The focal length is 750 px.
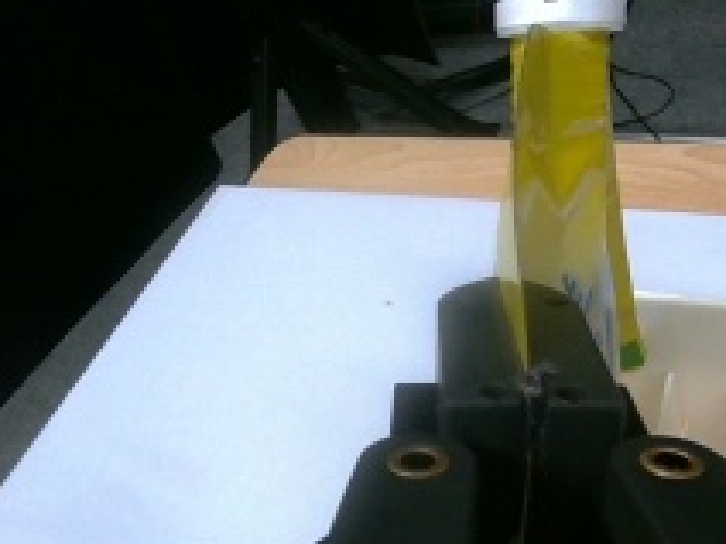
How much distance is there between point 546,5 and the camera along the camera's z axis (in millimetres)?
96

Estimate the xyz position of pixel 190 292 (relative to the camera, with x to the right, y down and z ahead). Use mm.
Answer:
(-110, 14, 492)

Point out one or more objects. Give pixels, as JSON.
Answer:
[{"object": "yellow pouch", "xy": [559, 159]}]

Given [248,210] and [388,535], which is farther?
[248,210]

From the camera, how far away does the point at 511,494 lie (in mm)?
81

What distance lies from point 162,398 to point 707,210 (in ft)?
1.067

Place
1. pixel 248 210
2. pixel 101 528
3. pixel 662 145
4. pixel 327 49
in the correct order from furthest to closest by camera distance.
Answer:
pixel 327 49
pixel 248 210
pixel 662 145
pixel 101 528

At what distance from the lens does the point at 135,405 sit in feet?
1.449

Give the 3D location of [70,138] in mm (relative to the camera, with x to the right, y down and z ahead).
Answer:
(-485, -221, 1301)

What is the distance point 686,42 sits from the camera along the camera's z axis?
5.156 feet

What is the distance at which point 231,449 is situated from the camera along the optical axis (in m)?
0.392

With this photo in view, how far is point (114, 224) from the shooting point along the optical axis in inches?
55.00

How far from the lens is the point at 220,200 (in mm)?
551

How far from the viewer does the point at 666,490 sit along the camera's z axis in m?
0.065

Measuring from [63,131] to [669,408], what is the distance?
1.222 meters

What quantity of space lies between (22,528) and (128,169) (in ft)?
3.507

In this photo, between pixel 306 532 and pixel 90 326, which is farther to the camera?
pixel 90 326

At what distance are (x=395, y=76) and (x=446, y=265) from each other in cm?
108.9
